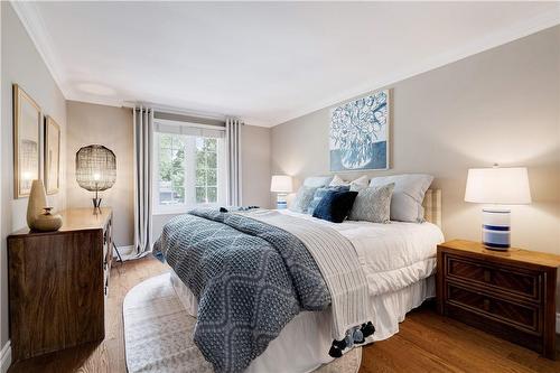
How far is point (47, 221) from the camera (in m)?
1.772
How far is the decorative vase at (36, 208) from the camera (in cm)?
178.3
